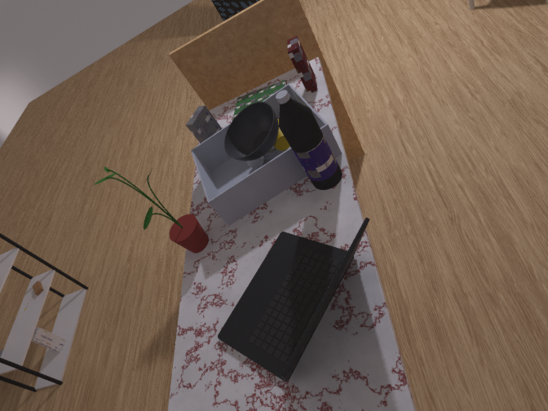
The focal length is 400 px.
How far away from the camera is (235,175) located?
4.408ft

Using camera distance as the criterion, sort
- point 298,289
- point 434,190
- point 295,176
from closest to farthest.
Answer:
point 298,289 < point 295,176 < point 434,190

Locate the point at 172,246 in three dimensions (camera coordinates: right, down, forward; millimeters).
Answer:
(-620, 250, 2370)

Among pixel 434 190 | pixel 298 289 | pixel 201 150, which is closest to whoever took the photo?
pixel 298 289

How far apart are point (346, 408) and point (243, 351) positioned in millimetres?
262

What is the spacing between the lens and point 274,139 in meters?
1.156

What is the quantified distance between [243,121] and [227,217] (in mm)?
318

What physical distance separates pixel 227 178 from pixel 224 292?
0.436 meters

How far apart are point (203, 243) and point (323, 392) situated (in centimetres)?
55.8

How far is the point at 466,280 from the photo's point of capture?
4.990ft

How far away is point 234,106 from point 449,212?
0.995 metres

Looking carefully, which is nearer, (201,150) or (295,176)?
(295,176)

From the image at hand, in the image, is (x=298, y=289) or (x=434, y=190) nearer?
(x=298, y=289)

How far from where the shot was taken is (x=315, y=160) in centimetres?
103.9

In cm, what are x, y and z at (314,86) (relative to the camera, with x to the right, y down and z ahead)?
(13.9, -42.1, 141.5)

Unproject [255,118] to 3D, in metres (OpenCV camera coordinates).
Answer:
(-0.060, -0.277, 1.261)

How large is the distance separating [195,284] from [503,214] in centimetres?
122.5

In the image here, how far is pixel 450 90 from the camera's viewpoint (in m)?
2.133

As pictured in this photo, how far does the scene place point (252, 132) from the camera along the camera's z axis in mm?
1275

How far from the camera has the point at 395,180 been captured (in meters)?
1.939

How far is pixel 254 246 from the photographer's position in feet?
3.656

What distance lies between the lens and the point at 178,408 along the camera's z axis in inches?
35.92
